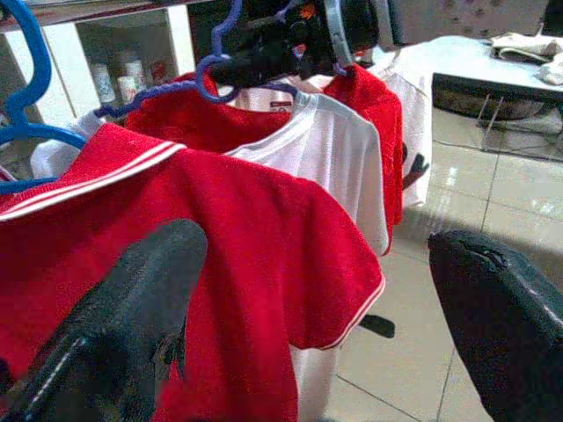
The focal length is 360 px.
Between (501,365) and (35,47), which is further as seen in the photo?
(35,47)

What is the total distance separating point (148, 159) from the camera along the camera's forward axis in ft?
0.726

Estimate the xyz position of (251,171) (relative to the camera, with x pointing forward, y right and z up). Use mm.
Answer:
(266, -24, 31)

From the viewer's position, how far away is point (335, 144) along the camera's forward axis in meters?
0.395

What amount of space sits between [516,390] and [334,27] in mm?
268

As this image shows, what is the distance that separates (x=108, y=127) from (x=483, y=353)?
235 mm

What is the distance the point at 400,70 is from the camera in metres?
0.643

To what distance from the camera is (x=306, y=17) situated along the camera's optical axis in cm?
27.4

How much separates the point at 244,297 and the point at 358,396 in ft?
2.527

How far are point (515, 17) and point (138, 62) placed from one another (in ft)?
3.012

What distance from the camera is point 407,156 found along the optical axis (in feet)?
2.408

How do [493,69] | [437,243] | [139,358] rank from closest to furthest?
[139,358] < [437,243] < [493,69]

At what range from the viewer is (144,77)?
3.167ft

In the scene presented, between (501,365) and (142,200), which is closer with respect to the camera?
(501,365)

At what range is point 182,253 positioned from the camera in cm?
8.5

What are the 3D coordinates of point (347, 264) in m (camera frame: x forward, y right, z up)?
(0.349, 0.063, -0.050)

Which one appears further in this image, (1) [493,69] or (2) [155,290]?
(1) [493,69]

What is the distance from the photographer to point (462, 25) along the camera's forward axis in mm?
243

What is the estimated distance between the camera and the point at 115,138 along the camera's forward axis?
22.7cm

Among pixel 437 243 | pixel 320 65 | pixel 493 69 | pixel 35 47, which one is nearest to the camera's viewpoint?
pixel 437 243

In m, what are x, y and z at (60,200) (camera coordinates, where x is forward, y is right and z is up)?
(0.186, -0.116, 0.006)

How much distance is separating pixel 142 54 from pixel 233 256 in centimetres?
83.3

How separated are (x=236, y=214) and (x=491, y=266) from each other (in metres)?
0.213
